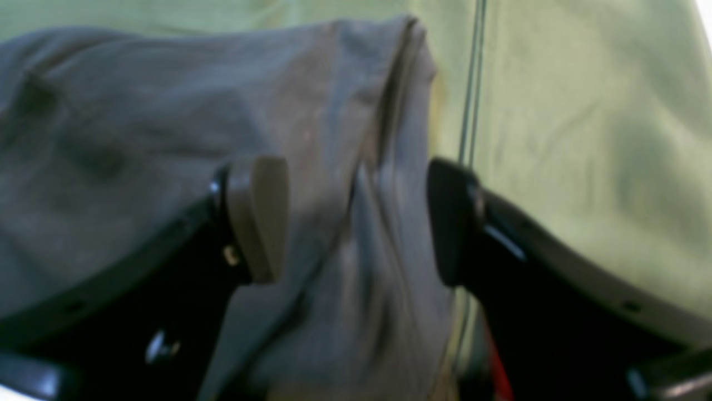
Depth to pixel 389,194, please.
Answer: 179 millimeters
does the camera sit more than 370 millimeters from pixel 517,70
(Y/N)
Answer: N
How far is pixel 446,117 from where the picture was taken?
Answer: 187 millimeters
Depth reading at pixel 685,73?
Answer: 196 millimeters
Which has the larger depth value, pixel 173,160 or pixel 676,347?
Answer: pixel 173,160
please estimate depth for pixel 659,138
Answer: 189 millimeters
